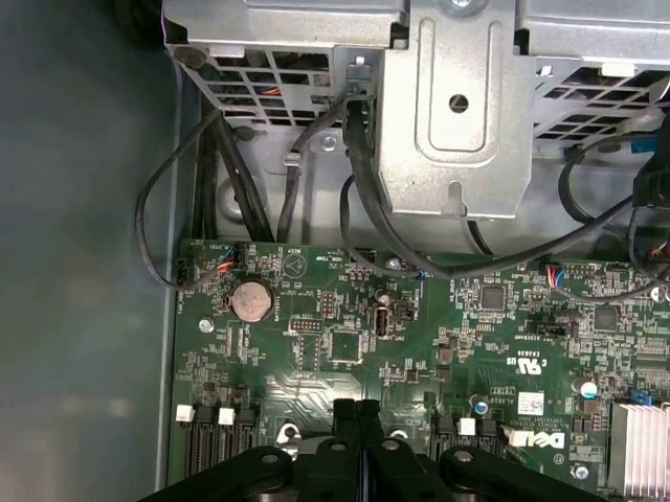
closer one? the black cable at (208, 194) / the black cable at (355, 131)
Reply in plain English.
The black cable at (355, 131) sits closer.
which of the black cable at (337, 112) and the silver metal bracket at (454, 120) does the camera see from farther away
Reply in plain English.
That would be the black cable.
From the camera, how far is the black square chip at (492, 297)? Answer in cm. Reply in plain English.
That's 21.1 cm.
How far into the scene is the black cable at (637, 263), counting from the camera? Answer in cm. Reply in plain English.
Approximately 20.4 cm.
